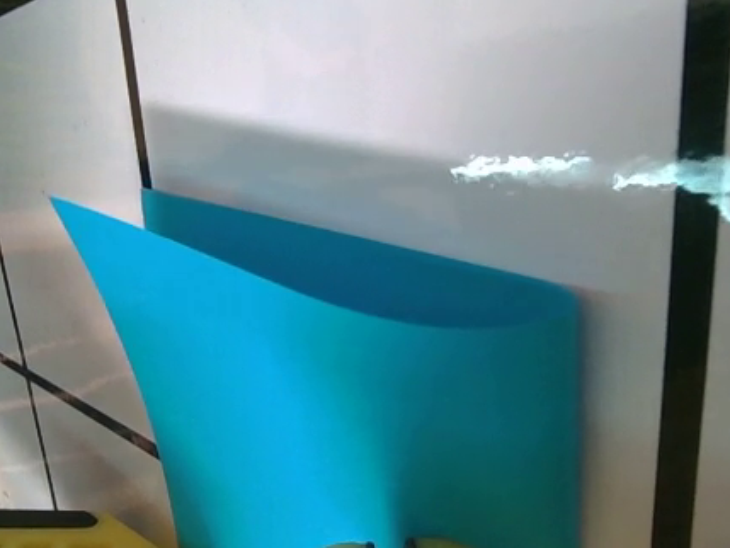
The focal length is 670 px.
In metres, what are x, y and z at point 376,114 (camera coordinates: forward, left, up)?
(0.083, -0.001, 0.019)

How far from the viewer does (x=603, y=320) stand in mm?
66

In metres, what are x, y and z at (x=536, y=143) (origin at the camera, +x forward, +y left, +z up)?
(0.068, -0.017, 0.013)

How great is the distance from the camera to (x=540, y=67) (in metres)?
0.067

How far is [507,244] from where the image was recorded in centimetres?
7.3

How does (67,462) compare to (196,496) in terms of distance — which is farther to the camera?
(67,462)

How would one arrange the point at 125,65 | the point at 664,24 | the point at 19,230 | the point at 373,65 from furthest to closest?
the point at 19,230 → the point at 125,65 → the point at 373,65 → the point at 664,24

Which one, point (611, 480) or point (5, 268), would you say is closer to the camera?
point (611, 480)

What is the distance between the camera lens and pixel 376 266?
88mm

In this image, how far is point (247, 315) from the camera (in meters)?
0.108

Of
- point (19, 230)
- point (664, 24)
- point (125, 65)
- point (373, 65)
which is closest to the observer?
point (664, 24)

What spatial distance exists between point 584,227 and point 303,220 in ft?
0.143

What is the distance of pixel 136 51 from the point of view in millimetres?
122

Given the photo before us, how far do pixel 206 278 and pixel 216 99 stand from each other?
0.093ft

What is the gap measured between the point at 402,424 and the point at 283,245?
0.106 feet

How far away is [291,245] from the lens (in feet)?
0.327

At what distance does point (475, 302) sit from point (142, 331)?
8.3 cm

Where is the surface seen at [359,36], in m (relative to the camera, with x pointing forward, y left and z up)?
(0.083, 0.001, 0.028)

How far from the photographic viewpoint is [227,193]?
0.361 feet

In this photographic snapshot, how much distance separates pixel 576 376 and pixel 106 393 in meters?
0.131

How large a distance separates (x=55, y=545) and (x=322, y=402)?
90 millimetres

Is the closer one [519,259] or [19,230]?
[519,259]

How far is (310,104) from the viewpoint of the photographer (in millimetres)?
91
